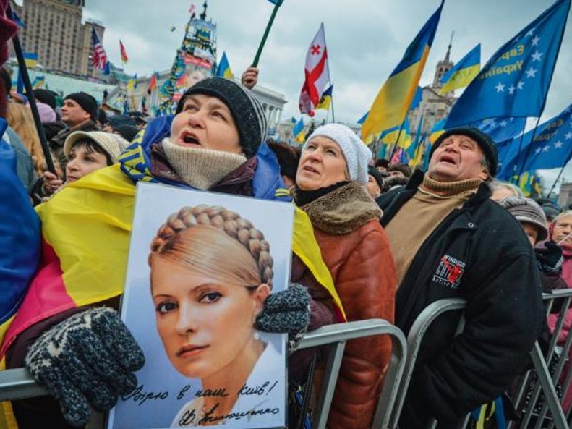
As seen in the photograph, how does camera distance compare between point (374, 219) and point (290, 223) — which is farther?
point (374, 219)

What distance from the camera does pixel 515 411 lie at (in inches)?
89.2

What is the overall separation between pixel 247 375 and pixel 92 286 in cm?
52

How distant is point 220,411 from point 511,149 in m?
8.76

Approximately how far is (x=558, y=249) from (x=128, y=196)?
121 inches

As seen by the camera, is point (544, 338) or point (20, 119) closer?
point (544, 338)

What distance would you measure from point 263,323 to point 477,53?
7.97 m

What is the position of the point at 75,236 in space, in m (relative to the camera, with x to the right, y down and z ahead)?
(-0.65, 0.07, 1.09)

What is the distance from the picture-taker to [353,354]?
1.57 meters

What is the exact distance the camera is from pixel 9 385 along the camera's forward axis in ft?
2.42

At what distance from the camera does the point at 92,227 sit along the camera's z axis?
114 cm

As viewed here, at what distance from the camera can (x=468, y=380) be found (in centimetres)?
177

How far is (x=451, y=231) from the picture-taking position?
1953 mm

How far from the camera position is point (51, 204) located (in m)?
1.16

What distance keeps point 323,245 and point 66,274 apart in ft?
3.55

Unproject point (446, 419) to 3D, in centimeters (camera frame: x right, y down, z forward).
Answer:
(82, 105, 180)

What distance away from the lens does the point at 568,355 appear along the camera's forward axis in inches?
118

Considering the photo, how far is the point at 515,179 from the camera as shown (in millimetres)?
13256

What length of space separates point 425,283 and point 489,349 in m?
0.42

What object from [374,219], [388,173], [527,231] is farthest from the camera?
[388,173]

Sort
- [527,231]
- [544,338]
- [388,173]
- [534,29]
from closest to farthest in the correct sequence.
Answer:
[544,338] → [527,231] → [534,29] → [388,173]

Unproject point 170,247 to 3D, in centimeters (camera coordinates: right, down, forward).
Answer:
(-32, 9, 97)

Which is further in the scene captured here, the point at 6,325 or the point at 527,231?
the point at 527,231
